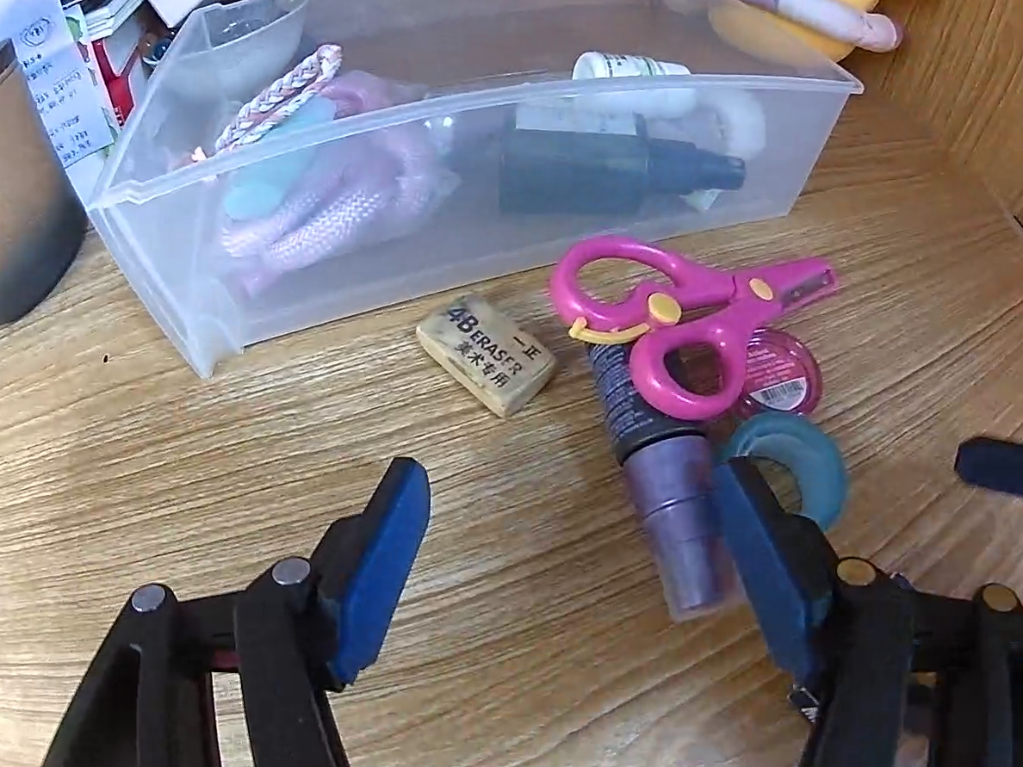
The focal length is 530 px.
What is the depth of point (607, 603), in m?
0.12
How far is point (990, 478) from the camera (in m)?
0.12
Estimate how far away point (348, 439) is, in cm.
14.4
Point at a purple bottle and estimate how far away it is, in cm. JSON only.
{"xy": [660, 453], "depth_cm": 12.6}
